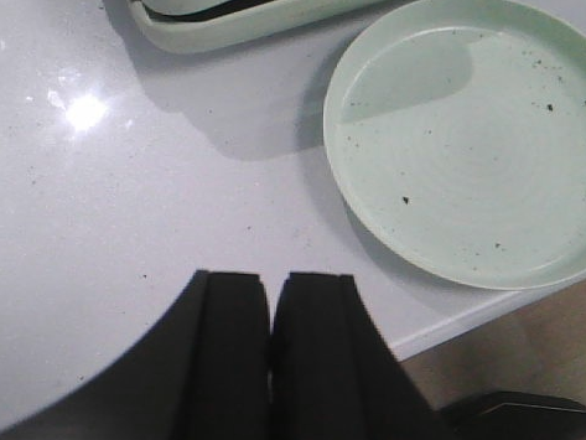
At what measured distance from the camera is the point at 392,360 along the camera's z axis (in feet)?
0.296

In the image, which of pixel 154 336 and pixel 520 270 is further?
pixel 520 270

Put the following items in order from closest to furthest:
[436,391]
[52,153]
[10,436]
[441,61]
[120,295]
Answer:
[10,436]
[120,295]
[52,153]
[441,61]
[436,391]

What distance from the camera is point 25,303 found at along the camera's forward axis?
32.9 centimetres

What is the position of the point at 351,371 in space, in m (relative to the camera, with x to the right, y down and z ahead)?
(0.008, 0.021, 0.086)

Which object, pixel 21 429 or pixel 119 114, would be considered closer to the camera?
pixel 21 429

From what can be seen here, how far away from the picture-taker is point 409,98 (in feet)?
1.216

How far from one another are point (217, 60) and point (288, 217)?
0.113 m

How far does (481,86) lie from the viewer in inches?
14.78

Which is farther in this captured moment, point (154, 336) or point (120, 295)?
point (120, 295)

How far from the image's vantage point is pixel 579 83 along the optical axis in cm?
37.8

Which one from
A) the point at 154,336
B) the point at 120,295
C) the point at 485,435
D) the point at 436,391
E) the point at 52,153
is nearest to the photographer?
the point at 154,336

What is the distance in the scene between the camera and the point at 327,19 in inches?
15.37

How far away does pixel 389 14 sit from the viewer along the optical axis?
36.6cm

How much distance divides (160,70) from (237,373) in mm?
320

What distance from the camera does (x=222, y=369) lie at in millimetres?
87

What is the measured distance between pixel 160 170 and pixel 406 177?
145 millimetres

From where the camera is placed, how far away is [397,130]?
364 millimetres

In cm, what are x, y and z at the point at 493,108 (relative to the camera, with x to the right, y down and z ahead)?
(12.2, -6.8, 37.1)

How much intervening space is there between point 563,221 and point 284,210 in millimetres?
158

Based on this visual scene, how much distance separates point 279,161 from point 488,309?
0.469 feet

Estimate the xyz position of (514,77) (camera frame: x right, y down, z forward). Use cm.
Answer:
(13.8, -8.9, 37.8)

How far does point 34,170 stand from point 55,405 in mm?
309
